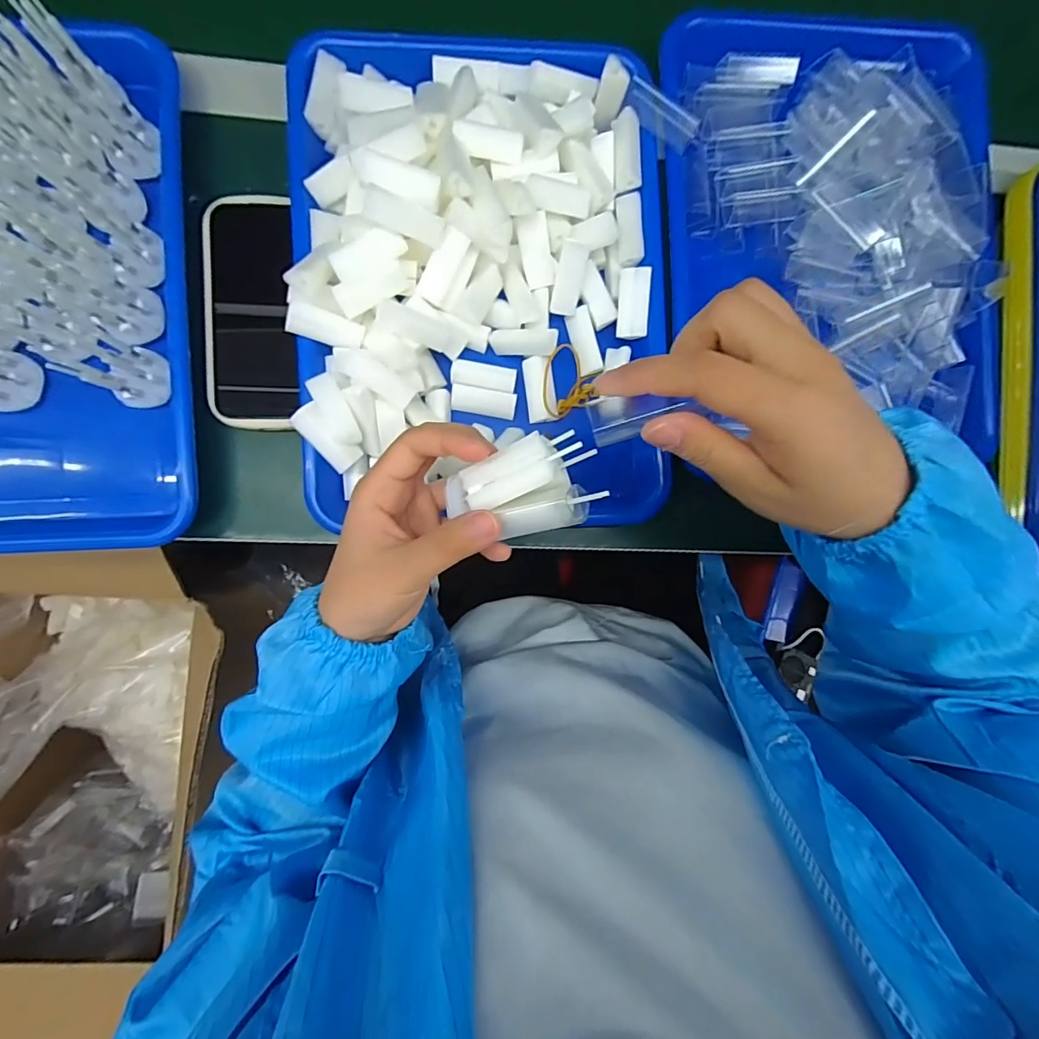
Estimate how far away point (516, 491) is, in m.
0.217
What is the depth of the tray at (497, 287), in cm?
32.0
